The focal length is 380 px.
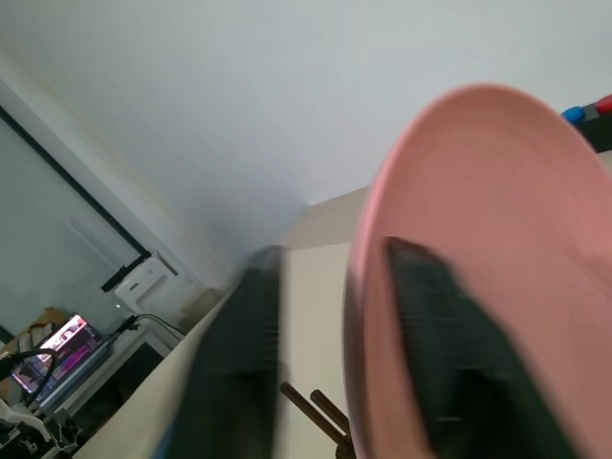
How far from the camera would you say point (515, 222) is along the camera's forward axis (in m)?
0.160

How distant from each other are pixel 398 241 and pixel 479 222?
0.074 m

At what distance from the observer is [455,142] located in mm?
140

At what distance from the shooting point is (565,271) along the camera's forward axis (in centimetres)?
16.4

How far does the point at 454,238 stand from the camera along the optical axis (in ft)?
0.452

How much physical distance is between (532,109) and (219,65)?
0.828 meters

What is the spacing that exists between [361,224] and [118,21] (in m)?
1.121

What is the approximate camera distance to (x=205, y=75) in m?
0.911

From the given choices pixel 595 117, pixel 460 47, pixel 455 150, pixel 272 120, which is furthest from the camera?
pixel 272 120

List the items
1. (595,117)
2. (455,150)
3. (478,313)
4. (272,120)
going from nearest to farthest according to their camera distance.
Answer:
(478,313), (455,150), (595,117), (272,120)

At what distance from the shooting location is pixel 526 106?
0.153 m

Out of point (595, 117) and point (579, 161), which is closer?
point (579, 161)

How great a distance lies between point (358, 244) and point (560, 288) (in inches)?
4.70

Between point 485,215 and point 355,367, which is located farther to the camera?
point 485,215

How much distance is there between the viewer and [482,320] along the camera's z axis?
72 millimetres

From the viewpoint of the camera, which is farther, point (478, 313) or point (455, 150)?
point (455, 150)

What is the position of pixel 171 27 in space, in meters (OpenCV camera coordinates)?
(-0.297, -0.466, 0.866)

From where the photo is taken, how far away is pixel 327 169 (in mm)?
894

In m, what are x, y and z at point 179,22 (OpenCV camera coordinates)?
(-0.271, -0.463, 0.841)

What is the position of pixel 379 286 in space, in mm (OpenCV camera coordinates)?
(19, 14, 90)

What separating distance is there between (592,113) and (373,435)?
0.470 m

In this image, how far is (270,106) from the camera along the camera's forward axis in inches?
33.91

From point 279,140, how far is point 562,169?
791 mm
